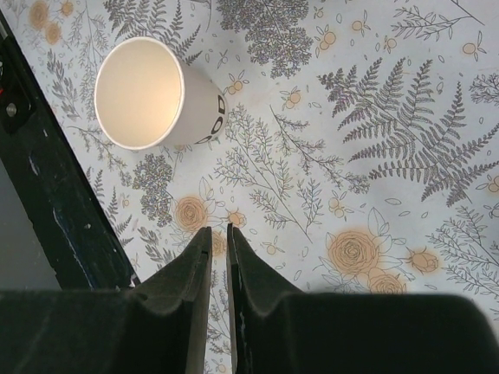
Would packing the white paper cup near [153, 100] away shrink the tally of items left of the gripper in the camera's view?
yes
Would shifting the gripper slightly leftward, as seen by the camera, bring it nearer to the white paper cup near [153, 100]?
yes
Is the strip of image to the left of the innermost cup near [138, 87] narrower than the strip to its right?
yes
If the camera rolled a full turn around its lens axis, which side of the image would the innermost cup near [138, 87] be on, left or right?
left
